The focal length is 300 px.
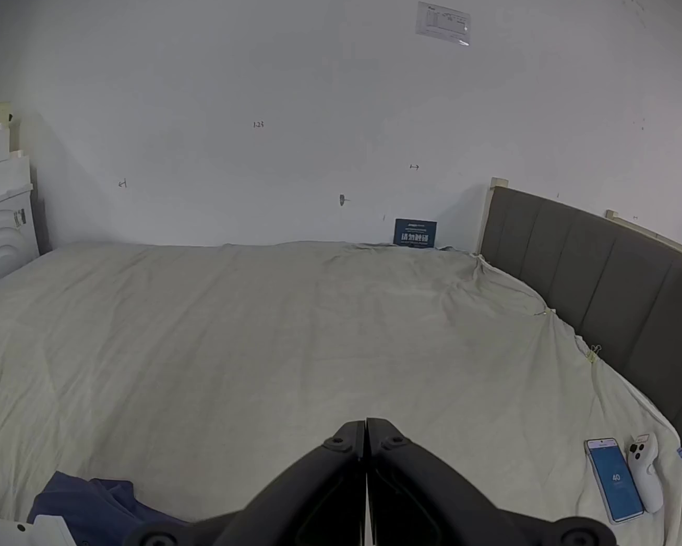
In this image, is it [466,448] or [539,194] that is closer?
[466,448]

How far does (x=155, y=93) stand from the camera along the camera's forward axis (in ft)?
3.018

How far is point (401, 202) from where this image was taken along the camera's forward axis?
1.138 metres

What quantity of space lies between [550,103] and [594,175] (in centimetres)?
44.4

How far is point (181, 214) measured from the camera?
1117 mm

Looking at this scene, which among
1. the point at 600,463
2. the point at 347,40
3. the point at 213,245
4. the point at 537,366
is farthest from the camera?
the point at 213,245

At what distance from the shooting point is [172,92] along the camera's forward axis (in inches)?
36.59

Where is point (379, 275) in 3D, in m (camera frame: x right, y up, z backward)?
(0.109, -0.008, -0.848)

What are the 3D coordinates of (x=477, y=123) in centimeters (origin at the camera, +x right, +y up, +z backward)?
(52.8, 61.0, -101.5)

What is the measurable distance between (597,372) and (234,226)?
124.1 centimetres

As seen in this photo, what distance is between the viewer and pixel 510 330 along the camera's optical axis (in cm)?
57.2

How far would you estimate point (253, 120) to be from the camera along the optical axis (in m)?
1.000

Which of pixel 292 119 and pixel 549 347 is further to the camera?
pixel 292 119

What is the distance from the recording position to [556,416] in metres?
0.349

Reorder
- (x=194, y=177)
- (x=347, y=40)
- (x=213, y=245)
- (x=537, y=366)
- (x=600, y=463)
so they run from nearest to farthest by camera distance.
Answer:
(x=600, y=463) → (x=537, y=366) → (x=347, y=40) → (x=194, y=177) → (x=213, y=245)

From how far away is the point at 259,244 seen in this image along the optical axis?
1.179 m

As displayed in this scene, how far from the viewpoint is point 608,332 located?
0.432m

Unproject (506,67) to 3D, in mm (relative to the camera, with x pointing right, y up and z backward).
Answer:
(652, 873, -909)

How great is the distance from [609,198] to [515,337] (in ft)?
4.246

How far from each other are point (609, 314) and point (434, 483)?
652mm

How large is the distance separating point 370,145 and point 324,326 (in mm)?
760

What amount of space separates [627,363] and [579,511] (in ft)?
1.070

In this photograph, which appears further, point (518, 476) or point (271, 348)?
point (271, 348)
